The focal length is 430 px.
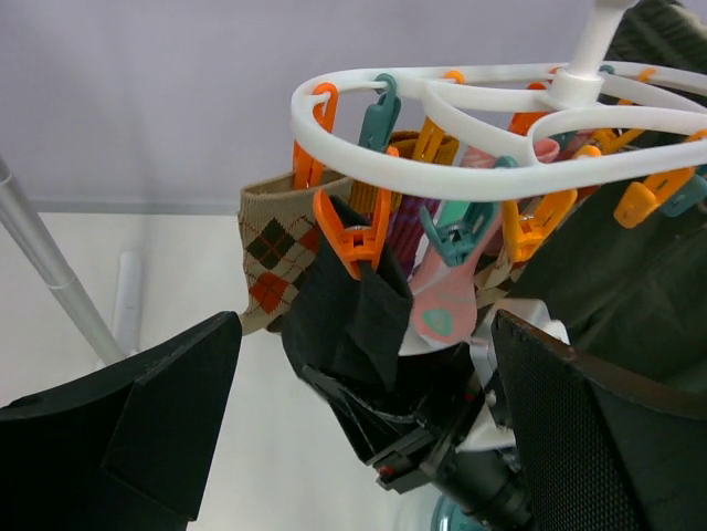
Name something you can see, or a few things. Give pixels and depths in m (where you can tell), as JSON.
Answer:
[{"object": "black sock", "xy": [354, 314]}, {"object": "pink sock", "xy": [442, 310]}, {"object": "argyle sock", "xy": [276, 254], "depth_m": 0.290}, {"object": "orange clip", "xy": [354, 238], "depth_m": 0.217}]

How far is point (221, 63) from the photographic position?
21.76 inches

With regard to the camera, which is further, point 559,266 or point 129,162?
point 129,162

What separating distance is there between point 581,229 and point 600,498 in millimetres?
443

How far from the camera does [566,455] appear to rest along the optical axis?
0.094 m

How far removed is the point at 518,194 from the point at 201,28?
498 mm

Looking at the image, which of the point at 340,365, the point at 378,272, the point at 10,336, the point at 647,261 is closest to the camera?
the point at 378,272

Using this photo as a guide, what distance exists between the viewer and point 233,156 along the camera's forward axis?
2.247ft

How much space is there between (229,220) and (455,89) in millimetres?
579

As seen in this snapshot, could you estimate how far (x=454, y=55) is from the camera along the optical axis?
0.585 meters

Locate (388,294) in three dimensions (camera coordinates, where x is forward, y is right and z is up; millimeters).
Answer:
(217, 15, -14)

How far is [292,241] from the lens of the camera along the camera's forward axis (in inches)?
11.15

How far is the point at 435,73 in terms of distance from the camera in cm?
26.1

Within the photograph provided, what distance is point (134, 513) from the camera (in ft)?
0.277

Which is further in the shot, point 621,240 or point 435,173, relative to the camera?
point 621,240

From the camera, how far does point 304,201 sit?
258 mm

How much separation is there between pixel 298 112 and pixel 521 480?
231 millimetres

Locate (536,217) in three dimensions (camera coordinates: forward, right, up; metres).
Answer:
(0.216, 0.089, 0.025)
